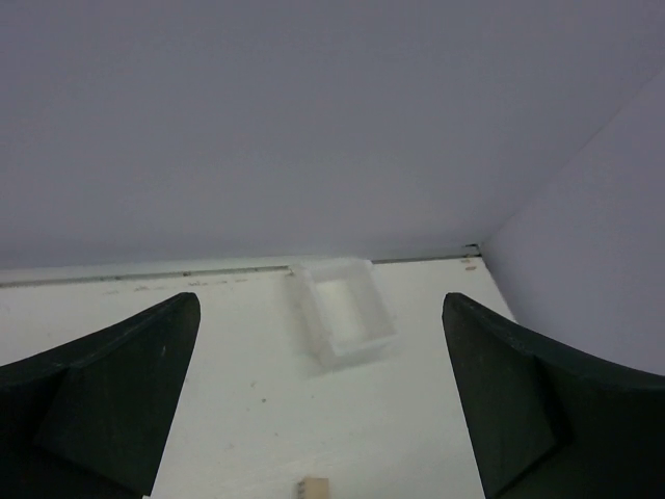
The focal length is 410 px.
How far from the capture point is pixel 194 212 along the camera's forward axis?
1.850 feet

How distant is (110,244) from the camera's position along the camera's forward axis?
0.570 metres

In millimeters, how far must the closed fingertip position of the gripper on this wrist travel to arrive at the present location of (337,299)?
539

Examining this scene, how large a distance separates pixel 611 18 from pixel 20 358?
82.8cm

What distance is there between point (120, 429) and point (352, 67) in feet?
1.386

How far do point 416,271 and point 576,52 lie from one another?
429mm

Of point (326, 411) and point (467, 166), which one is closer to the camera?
point (326, 411)

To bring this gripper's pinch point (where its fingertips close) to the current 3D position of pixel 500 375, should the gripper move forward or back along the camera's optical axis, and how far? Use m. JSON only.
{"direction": "back", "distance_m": 0.057}

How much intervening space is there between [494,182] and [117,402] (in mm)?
710

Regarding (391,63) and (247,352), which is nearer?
(391,63)

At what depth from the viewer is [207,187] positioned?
1.739 feet

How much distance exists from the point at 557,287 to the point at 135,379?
0.802 metres

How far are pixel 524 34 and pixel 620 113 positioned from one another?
29.5cm

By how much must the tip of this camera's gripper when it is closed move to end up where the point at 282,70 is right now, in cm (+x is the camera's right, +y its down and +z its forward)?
(-5.1, -21.4, 27.0)

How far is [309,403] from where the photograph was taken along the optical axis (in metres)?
0.574

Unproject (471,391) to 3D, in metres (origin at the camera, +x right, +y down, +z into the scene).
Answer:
(0.038, 0.040, 0.115)

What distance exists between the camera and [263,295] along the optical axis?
0.651 metres

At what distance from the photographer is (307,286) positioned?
1.987ft

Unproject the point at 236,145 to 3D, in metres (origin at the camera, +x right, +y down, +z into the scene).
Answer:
(-0.123, -0.129, 0.485)

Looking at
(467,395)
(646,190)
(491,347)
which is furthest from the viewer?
(646,190)

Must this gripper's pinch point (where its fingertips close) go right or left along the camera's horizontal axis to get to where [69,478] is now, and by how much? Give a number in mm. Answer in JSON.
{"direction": "left", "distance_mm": 49}

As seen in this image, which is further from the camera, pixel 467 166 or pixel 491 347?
pixel 467 166

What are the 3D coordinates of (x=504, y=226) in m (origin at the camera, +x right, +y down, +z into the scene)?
(0.351, -0.057, 0.857)

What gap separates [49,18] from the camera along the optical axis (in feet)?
1.068

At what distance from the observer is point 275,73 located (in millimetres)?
419

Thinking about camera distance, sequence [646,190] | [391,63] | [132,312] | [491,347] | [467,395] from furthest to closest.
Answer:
[646,190] → [132,312] → [391,63] → [467,395] → [491,347]

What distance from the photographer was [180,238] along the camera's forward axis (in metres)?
0.598
